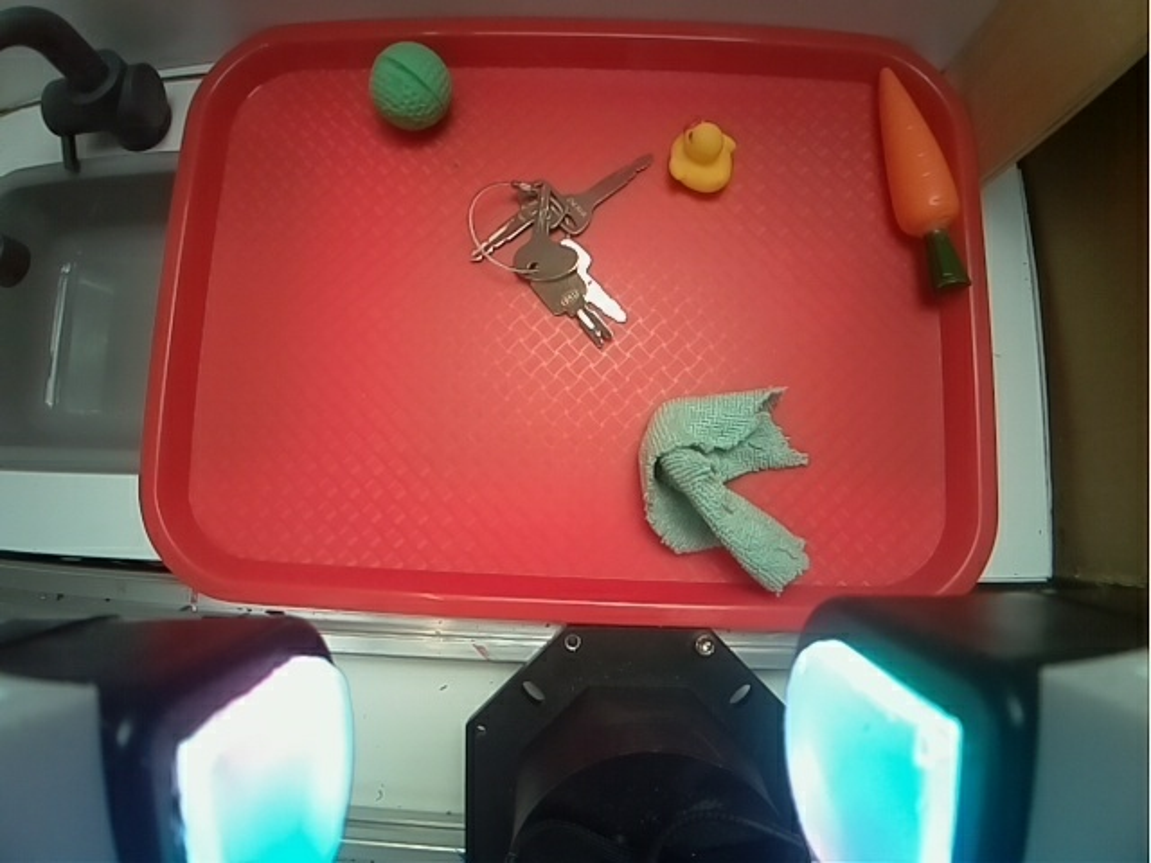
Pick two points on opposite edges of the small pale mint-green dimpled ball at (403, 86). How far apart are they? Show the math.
Actual size ~ 4.3 cm
Endpoints: (369, 86), (452, 86)
Apparent size = 452 - 369 = 83 px
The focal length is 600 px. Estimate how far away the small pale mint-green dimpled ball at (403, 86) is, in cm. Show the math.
Distance from the camera = focal length * actual size / apparent size = 600 * 4.3 / 83 = 31.1 cm
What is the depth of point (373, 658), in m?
0.300
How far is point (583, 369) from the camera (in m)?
0.306
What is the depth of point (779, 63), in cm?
31.3
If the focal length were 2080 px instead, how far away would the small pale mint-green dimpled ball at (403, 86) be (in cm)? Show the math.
Distance from the camera = focal length * actual size / apparent size = 2080 * 4.3 / 83 = 107.8 cm
